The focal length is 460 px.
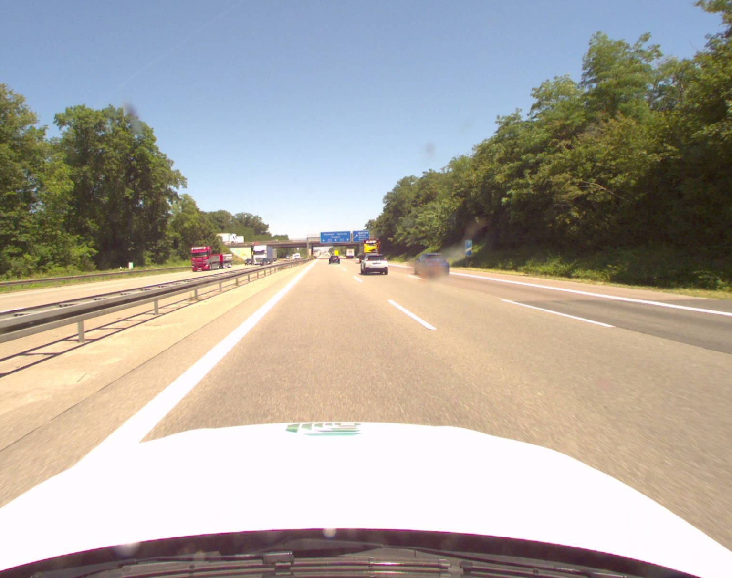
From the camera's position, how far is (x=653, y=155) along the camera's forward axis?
24.9 metres

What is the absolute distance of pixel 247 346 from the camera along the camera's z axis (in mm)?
7844

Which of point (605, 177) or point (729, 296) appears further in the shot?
point (605, 177)

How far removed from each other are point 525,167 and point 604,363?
129 feet

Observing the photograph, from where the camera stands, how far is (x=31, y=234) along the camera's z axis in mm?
56234

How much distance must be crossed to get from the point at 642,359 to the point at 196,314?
10004mm

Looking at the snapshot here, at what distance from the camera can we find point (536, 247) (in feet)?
133

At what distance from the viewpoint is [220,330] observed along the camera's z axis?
956cm

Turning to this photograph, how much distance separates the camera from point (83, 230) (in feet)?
231

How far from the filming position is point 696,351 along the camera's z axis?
7731 millimetres

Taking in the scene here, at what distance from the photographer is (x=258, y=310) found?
13047 millimetres

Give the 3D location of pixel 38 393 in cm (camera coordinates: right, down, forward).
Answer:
(-387, 122, 519)

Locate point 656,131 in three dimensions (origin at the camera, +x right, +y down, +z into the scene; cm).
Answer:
(1502, -825, 2543)

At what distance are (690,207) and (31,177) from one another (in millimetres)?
68285

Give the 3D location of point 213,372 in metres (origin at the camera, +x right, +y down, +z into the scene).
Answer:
(-2.09, 1.10, 6.16)

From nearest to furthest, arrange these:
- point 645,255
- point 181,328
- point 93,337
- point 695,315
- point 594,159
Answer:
point 93,337
point 181,328
point 695,315
point 645,255
point 594,159

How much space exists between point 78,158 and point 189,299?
65.0 m

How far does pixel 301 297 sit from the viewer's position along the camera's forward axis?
16.8m

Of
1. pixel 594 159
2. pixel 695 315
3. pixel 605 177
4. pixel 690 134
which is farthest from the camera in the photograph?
pixel 594 159

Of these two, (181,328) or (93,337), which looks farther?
(181,328)

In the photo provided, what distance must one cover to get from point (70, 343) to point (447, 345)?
22.8 feet

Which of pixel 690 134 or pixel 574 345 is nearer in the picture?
pixel 574 345

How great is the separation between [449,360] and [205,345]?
4188mm
